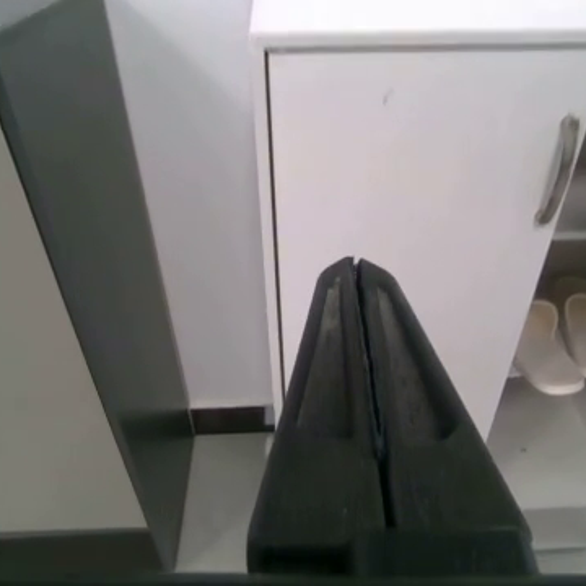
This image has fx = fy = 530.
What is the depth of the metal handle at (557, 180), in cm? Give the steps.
Physical size ≈ 9.4 cm
Edges: (546, 223), (575, 117)
Size in the image = sqrt((575 - 546)^2 + (223 - 117)^2) = 110 px
Depth = focal length * physical size / size in the image = 530 * 9.4 / 110 = 45.3 cm
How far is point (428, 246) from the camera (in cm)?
48.3
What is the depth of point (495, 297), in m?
0.526
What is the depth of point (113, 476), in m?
0.678
